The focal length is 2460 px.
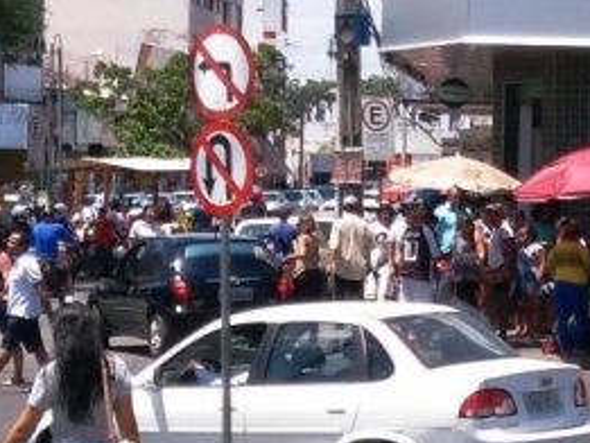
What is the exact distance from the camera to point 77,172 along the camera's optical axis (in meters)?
63.3

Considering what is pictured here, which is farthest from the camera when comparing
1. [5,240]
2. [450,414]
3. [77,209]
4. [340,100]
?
[77,209]

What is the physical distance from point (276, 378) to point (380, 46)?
2129 centimetres

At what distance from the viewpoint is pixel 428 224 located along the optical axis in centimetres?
3363

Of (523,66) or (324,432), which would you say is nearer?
(324,432)

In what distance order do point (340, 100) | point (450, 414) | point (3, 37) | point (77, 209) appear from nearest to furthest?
point (450, 414) → point (340, 100) → point (3, 37) → point (77, 209)

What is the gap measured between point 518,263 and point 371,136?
6.52 meters

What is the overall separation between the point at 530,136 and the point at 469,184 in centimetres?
306

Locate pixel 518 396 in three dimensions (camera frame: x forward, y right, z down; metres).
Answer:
(16.56, 1.51, 1.18)

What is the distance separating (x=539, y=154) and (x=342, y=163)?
328 centimetres

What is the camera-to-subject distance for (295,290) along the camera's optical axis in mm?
32459

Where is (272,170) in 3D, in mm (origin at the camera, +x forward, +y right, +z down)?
(71377, -657, -1475)

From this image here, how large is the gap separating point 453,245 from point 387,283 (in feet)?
4.71

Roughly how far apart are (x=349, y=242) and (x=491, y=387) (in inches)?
615

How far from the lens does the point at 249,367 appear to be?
17.2 metres

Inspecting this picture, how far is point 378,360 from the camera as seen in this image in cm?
1685

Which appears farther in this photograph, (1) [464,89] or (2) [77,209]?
(2) [77,209]

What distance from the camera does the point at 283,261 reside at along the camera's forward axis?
33.4 m

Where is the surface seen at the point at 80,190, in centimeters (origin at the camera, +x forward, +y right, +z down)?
(6878, -601, -85)

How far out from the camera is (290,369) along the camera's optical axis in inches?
673

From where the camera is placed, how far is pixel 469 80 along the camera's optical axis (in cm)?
4429

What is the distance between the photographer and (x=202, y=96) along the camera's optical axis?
45.7 ft

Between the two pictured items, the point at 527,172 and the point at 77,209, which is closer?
the point at 527,172
